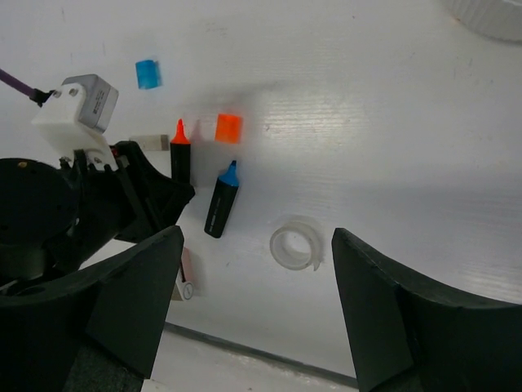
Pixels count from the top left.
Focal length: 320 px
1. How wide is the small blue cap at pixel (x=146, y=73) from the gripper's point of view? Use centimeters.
3 centimeters.
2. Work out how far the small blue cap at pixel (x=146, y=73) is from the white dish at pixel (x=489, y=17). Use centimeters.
35 centimeters.
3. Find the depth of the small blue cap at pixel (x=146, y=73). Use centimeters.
39 centimeters.
